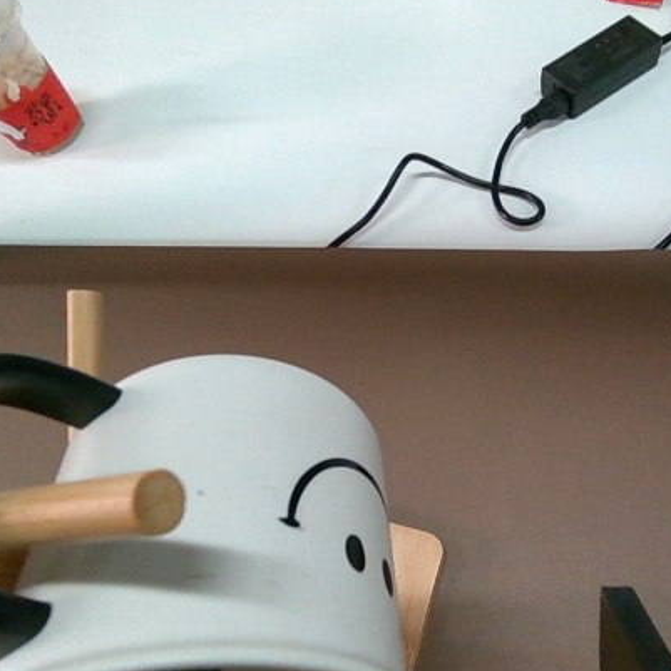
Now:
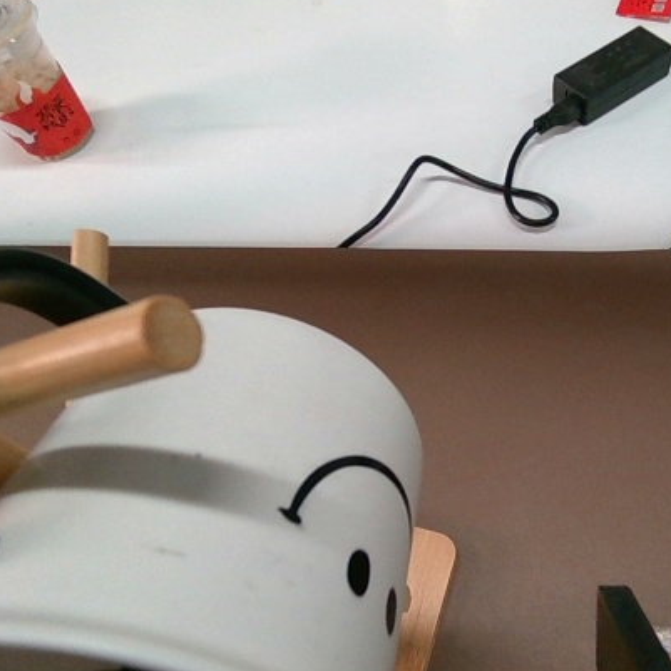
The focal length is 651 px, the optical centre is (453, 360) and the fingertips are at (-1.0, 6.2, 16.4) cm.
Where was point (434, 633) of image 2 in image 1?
[423, 627]
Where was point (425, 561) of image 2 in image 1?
[414, 559]
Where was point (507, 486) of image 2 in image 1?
[492, 485]
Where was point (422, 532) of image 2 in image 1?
[410, 532]
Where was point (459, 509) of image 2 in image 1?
[446, 508]
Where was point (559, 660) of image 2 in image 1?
[541, 651]
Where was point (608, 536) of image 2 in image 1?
[588, 533]
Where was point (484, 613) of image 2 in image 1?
[470, 607]
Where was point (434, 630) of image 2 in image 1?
[423, 622]
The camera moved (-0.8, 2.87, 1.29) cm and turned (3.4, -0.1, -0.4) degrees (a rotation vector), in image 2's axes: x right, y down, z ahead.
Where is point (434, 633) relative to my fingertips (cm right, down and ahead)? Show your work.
Match in image 1: (423, 627)
Lens distortion: small
With the camera's turn undone = (423, 627) rotated by (-3.4, 0.1, 0.4) degrees = (421, 673)
Disparity in y = 673 - 633 = 40 px
Pixels from centre = 673 - 360 = 313 px
Depth = (focal length * move down - pixels from centre * move ahead) / disparity = (651 * 2.87 - 313 * 1.29) / 40 = (1868.37 - 403.77) / 40 = 1464.6 / 40 = 36.6 cm
Right of the camera = (x - centre x) * depth / focal length = (434 - 453) * 36.6 / 651 = -1.1 cm
Down from the camera = (y - centre y) * depth / focal length = (633 - 360) * 36.6 / 651 = 15.3 cm
From the fingertips = (right, down, depth) - fingertips = (-1.1, 15.3, 36.6) - (-1.0, 6.2, 16.4) = (-0.1, 9.1, 20.2) cm
If I closed now, would that point be between the fingertips? no
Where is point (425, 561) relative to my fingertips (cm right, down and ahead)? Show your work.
Match in image 1: (414, 559)
Lens distortion: small
With the camera's turn undone = (414, 559) rotated by (-3.4, 0.1, 0.4) degrees = (413, 602)
Disparity in y = 602 - 561 = 41 px
Pixels from centre = 602 - 360 = 242 px
Depth = (focal length * move down - pixels from centre * move ahead) / disparity = (651 * 2.87 - 242 * 1.29) / 41 = (1868.37 - 312.18) / 41 = 1556.19 / 41 = 38.0 cm
Right of the camera = (x - centre x) * depth / focal length = (425 - 453) * 38.0 / 651 = -1.6 cm
Down from the camera = (y - centre y) * depth / focal length = (561 - 360) * 38.0 / 651 = 11.7 cm
From the fingertips = (right, down, depth) - fingertips = (-1.6, 11.7, 38.0) - (-1.0, 6.2, 16.4) = (-0.6, 5.5, 21.6) cm
If I closed now, would that point be between the fingertips? no
